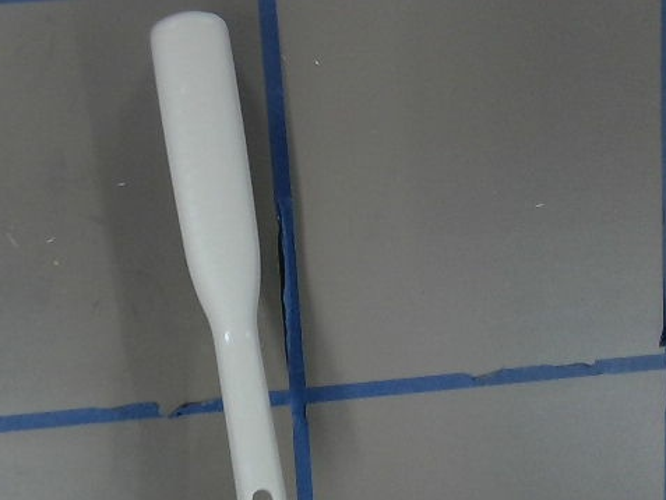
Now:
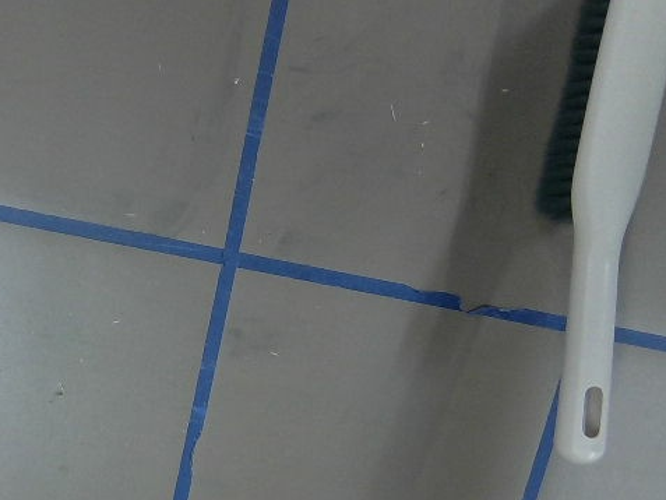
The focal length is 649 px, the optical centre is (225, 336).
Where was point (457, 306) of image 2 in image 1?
[155, 413]
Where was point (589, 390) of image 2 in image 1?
[255, 494]
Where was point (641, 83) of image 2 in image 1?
[216, 154]
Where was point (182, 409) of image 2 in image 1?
out of view
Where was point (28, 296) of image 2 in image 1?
out of view
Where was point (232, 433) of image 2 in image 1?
out of view
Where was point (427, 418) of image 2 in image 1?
out of view
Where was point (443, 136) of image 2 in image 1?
[74, 248]
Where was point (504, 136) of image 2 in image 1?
[139, 229]
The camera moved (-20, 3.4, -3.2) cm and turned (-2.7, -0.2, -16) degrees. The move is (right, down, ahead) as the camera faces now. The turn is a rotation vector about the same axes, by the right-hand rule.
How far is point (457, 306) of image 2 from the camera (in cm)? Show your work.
Match in image 1: (155, 413)
Lens distortion: small
Without the rotation = (155, 413) rotated by (2.7, 0.2, 16) degrees = (143, 361)
Disparity in x = 143 - 457 = -314 px
Pixels from centre = 143 - 225 = -82 px
Depth = (focal length * move right - pixels from centre * move ahead) / disparity = (649 * (-20) - (-82) * (-3.2)) / (-314) = (-12980 - 262.4) / (-314) = -13242.4 / (-314) = 42.2 cm
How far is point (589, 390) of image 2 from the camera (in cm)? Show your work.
Match in image 1: (255, 494)
Lens distortion: small
Without the rotation = (255, 494) rotated by (2.7, 0.2, 16) degrees = (217, 465)
Disparity in x = 217 - 589 = -372 px
Pixels from centre = 217 - 225 = -8 px
Depth = (focal length * move right - pixels from centre * move ahead) / disparity = (649 * (-20) - (-8) * (-3.2)) / (-372) = (-12980 - 25.6) / (-372) = -13005.6 / (-372) = 35.0 cm
